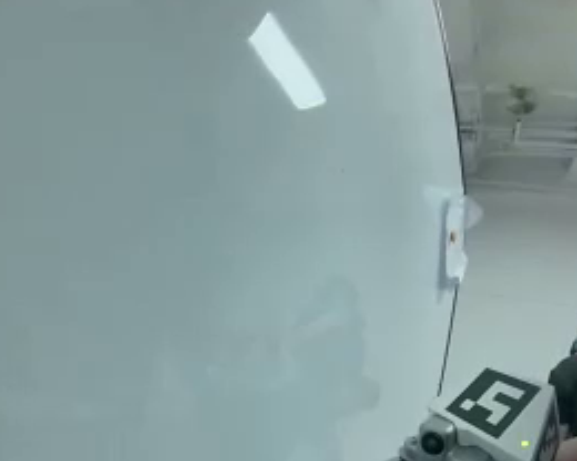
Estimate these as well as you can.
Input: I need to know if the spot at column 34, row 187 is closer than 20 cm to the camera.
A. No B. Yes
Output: B. Yes
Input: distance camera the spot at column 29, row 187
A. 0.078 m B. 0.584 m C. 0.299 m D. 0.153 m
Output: A. 0.078 m
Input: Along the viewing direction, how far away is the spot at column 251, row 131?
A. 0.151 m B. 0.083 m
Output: A. 0.151 m
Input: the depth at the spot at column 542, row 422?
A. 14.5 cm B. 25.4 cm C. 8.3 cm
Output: A. 14.5 cm
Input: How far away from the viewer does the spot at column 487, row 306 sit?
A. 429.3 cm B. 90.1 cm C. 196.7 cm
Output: C. 196.7 cm
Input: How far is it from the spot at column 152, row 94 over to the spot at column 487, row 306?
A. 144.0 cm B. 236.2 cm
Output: B. 236.2 cm
